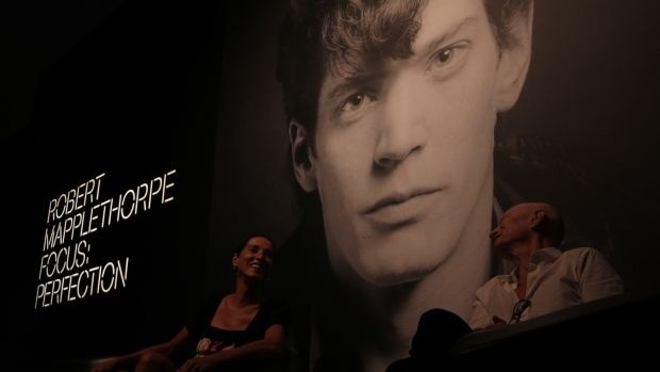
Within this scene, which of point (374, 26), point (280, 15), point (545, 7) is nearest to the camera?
point (545, 7)

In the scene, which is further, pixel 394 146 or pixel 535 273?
pixel 394 146

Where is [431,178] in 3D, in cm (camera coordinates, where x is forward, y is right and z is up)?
(269, 37, 3)

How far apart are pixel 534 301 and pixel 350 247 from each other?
985 mm

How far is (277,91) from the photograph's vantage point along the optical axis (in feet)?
11.7

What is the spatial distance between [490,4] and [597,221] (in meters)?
0.95

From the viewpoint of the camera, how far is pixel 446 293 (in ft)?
8.43

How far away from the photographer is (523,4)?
2547mm

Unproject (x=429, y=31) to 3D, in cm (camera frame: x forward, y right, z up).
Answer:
(286, 39, 61)

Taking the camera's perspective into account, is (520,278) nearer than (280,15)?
Yes

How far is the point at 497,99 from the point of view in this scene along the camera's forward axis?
2.54 metres

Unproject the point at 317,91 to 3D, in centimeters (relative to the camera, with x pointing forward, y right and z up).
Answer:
(332, -6, 43)

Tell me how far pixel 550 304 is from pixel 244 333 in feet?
4.21

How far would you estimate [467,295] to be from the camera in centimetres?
248

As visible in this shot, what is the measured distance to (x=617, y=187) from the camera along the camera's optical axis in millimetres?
2119

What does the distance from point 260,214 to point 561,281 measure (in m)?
1.65

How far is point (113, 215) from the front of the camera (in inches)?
183

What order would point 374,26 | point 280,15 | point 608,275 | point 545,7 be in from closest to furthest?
point 608,275 → point 545,7 → point 374,26 → point 280,15

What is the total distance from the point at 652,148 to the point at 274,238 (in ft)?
5.76

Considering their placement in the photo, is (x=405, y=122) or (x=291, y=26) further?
(x=291, y=26)

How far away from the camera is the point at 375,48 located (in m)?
3.04

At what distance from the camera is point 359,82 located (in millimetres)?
3076

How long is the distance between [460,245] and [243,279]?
1055mm
